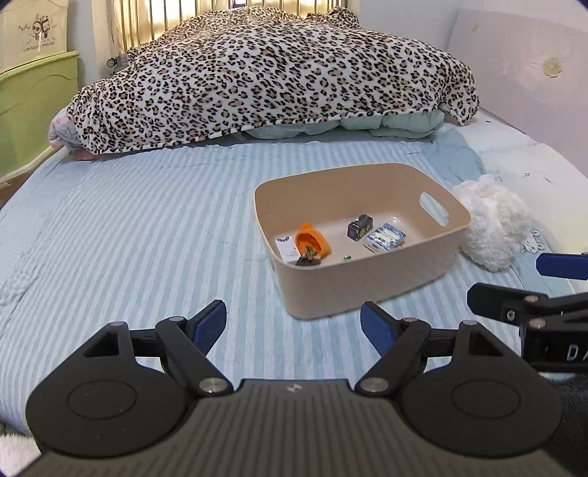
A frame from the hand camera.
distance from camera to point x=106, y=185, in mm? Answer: 616 millimetres
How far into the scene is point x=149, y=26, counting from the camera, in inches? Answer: 51.3 inches
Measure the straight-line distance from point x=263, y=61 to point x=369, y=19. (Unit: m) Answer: 0.871 metres
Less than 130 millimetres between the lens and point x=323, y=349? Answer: no
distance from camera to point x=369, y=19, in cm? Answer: 102.6 centimetres
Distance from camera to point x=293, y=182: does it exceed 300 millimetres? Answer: yes
